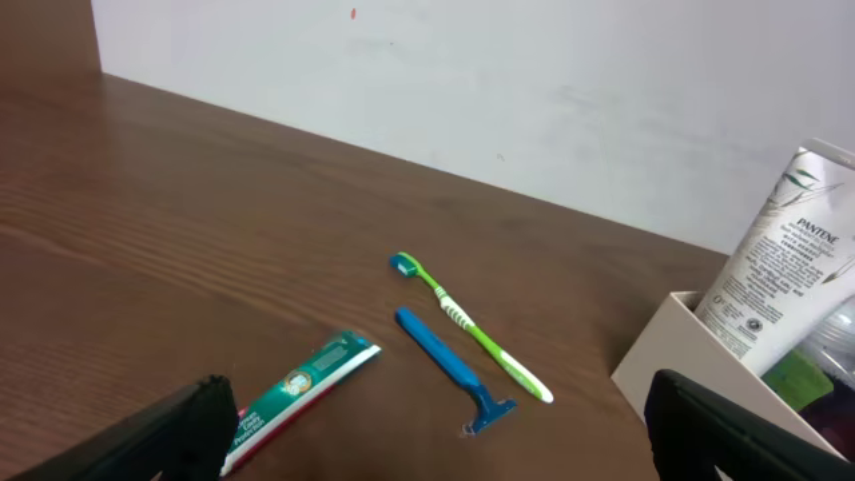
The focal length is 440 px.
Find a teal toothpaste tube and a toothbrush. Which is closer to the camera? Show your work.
Teal toothpaste tube: pixel (349, 349), depth ≈ 29.8 cm
Toothbrush: pixel (402, 261), depth ≈ 40.0 cm
Comparison: 29.8 < 40.0
Closer to the camera: teal toothpaste tube
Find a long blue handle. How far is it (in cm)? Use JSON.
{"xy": [458, 372], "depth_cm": 29.9}
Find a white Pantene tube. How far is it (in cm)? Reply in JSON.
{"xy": [784, 281], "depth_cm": 25.6}
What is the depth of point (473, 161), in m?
0.60
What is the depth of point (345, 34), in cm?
54.5
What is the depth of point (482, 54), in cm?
53.1
